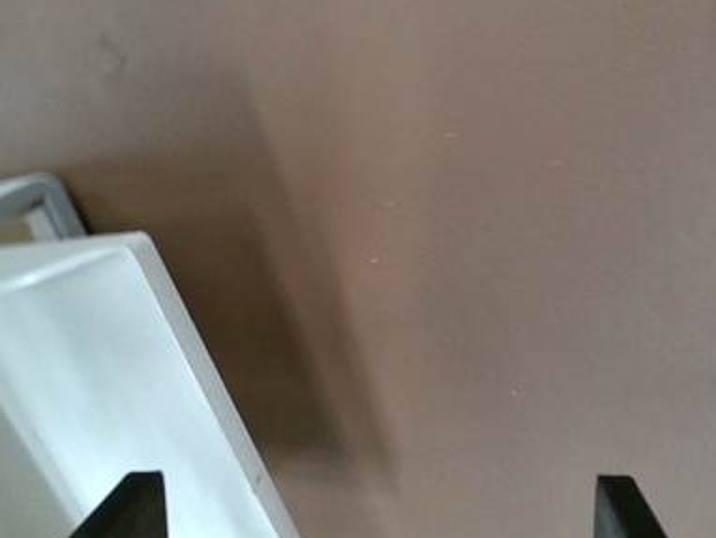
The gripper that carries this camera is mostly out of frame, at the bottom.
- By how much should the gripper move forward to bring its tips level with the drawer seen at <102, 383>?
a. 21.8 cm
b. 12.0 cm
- a.
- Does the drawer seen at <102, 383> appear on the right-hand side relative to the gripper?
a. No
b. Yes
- a.
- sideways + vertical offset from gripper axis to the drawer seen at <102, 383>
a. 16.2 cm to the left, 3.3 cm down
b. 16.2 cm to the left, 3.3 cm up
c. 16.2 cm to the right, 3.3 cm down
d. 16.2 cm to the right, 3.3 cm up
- a.
